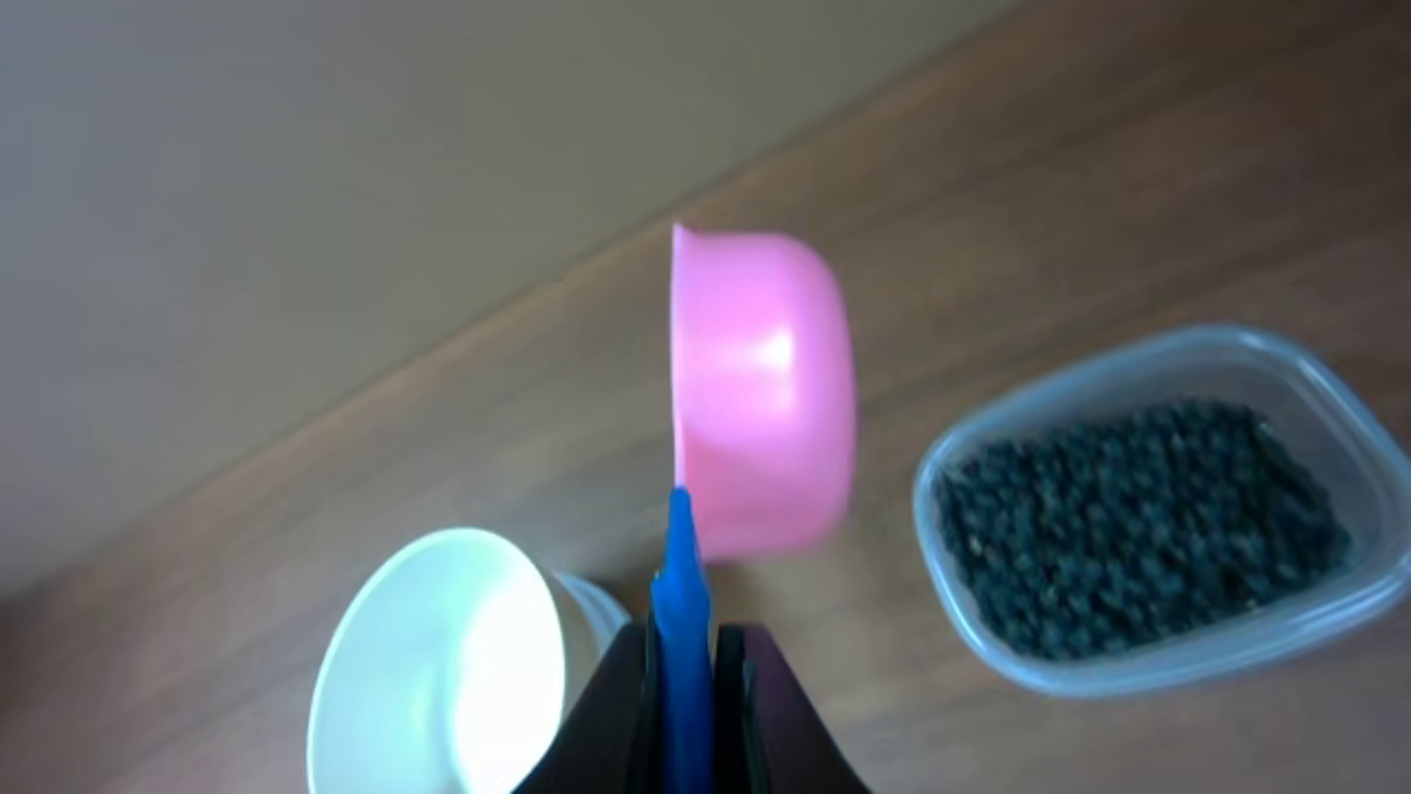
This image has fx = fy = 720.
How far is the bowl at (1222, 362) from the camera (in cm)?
26.8
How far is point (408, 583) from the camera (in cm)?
41.0
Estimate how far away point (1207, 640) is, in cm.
24.9
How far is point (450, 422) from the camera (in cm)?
58.2
